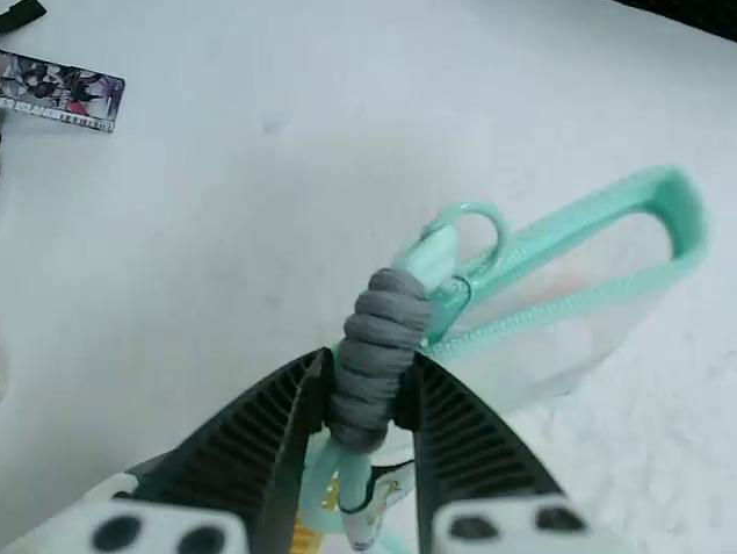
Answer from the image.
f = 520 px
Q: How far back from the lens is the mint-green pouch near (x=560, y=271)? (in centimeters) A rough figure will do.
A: Depth: 34 centimeters.
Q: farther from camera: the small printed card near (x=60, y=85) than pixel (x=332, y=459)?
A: Yes.
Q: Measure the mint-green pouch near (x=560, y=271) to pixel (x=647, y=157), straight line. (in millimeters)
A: Estimated: 100 millimeters.
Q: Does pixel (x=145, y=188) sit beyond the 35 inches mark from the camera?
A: No.
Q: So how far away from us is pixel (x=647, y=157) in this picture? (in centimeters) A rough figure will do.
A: 35 centimeters, roughly.
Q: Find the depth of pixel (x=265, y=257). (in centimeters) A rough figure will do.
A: It's about 37 centimeters away.
